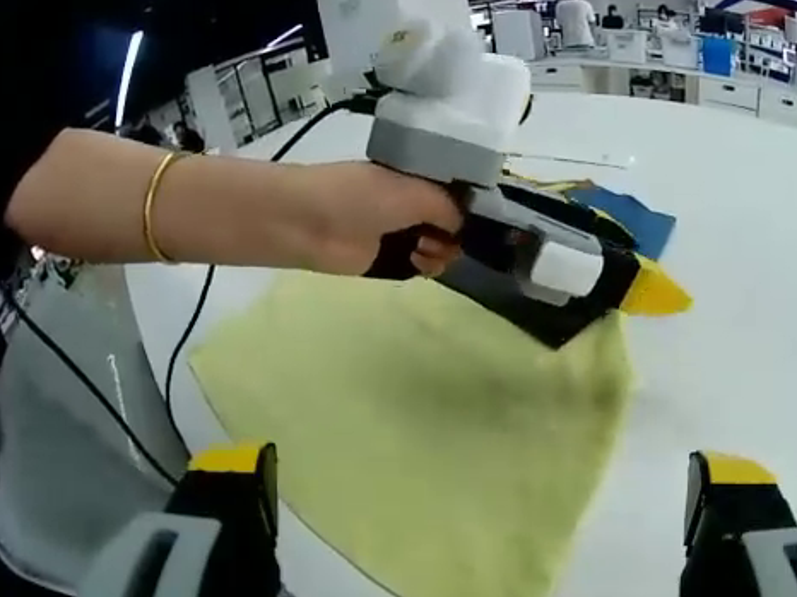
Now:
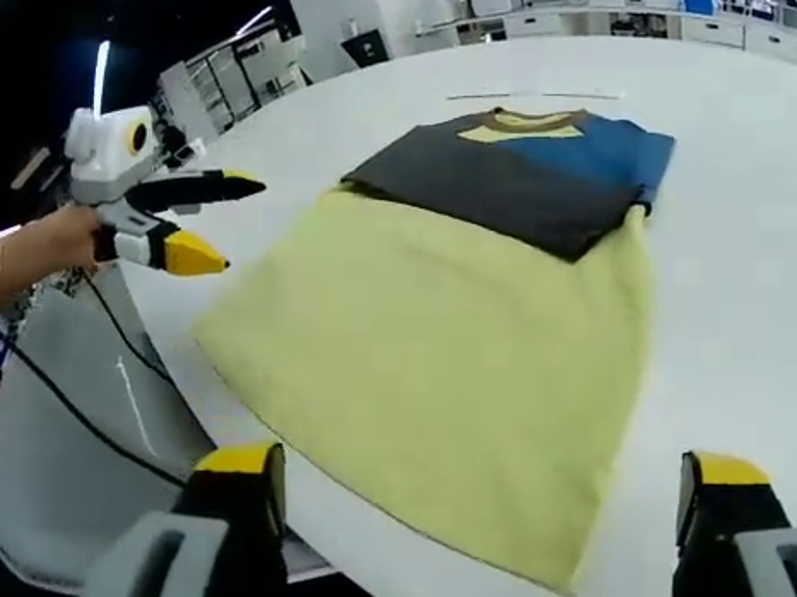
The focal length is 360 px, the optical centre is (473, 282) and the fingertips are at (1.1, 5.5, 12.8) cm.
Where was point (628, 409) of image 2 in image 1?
[589, 495]
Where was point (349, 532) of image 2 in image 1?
[314, 572]
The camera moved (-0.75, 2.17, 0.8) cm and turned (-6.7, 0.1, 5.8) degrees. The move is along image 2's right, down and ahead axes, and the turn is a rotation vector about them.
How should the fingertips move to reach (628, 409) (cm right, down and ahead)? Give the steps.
Match in image 1: (589, 495)
Lens distortion: too large to triangulate
Depth by eye ~ 15.3 cm
Right of the camera ~ 7.4 cm
Down from the camera ~ 6.1 cm
From the fingertips = (right, down, depth) - fingertips = (7.4, 6.1, 15.3) - (1.1, 5.5, 12.8) = (6.3, 0.6, 2.5) cm
Between the fingers? no
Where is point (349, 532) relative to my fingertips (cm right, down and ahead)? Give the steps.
Match in image 1: (314, 572)
Lens distortion: too large to triangulate
Depth by eye ~ 13.7 cm
Right of the camera ~ -6.1 cm
Down from the camera ~ 12.2 cm
From the fingertips = (right, down, depth) - fingertips = (-6.1, 12.2, 13.7) - (1.1, 5.5, 12.8) = (-7.2, 6.7, 0.9) cm
Between the fingers? no
